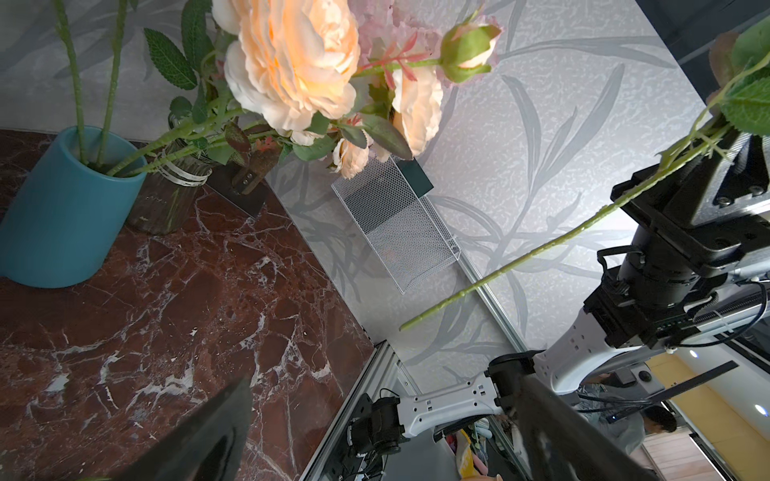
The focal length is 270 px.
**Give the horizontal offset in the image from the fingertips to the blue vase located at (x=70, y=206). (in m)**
0.337 meters to the left

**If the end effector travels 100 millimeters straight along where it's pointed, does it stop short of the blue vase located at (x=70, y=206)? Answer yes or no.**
Yes

